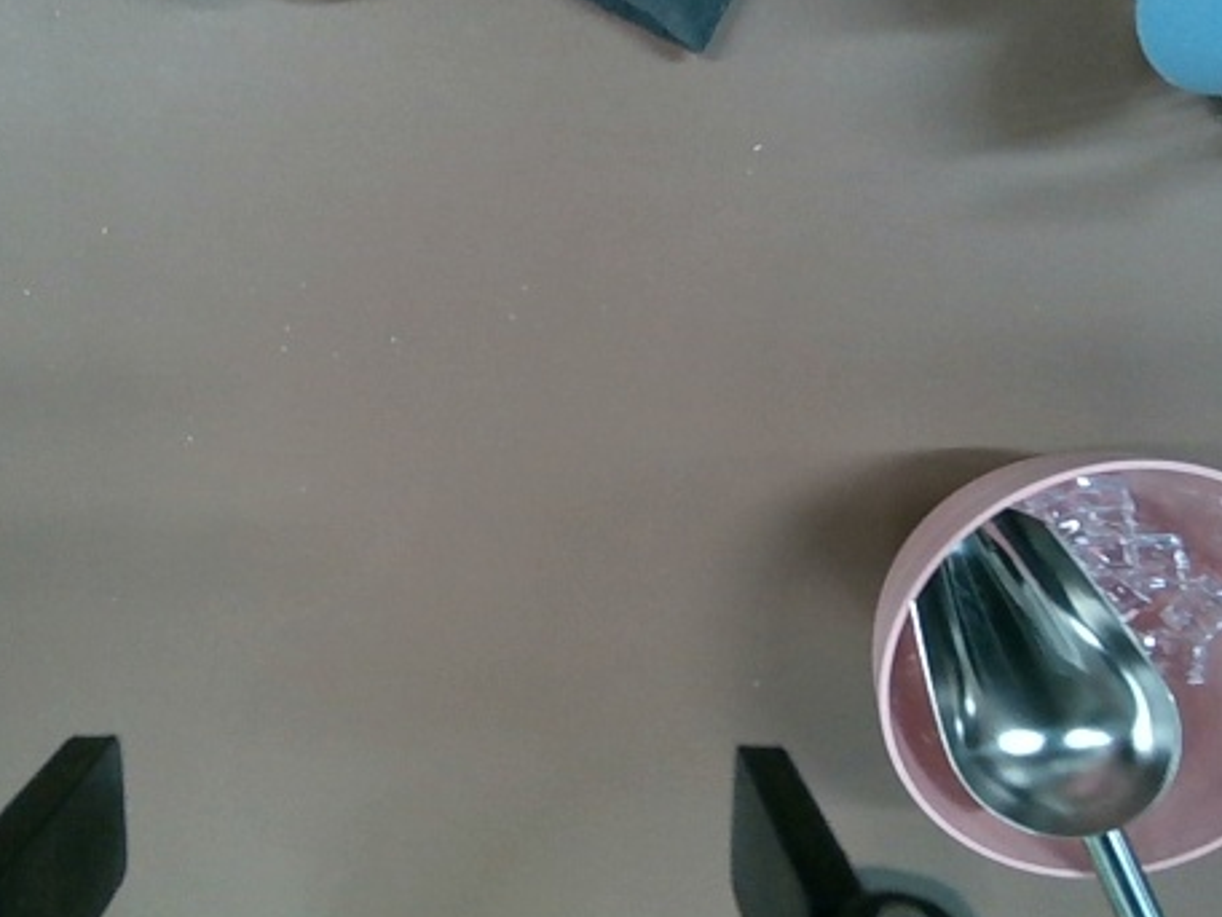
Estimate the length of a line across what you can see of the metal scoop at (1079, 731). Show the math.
True size ~ 9.4 cm
Edge pixels: (985, 802), (1156, 674)
Apparent size = sqrt((1156 - 985)**2 + (802 - 674)**2) = 214 px
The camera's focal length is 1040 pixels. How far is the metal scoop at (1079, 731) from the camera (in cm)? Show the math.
Depth = focal length * true size / apparent size = 1040 * 9.4 / 214 = 45.7 cm
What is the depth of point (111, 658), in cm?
56.2
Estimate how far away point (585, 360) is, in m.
0.510
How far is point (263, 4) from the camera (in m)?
0.476
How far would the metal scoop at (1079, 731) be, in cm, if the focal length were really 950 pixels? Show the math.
Depth = focal length * true size / apparent size = 950 * 9.4 / 214 = 41.7 cm
